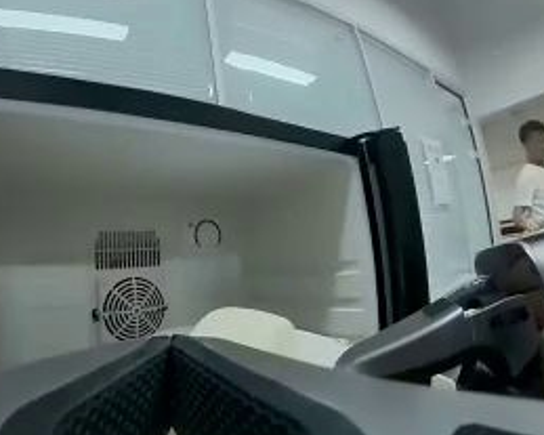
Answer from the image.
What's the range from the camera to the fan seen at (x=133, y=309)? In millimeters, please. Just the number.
343
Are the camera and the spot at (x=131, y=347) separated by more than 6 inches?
No
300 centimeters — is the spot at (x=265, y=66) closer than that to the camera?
Yes
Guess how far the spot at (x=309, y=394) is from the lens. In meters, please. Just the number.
0.08
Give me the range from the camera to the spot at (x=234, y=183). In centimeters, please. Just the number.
36
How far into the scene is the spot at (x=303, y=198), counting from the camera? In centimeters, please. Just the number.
39
